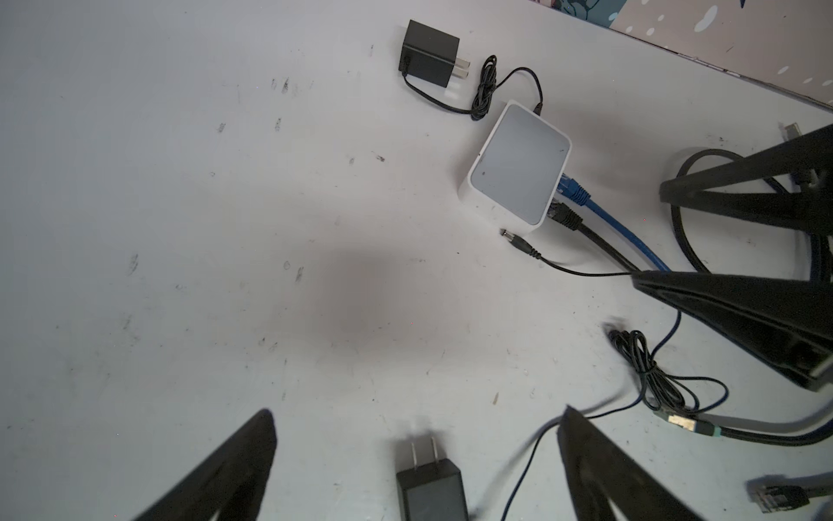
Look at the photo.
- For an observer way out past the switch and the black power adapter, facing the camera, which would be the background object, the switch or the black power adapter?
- the black power adapter
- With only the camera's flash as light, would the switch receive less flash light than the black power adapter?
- yes
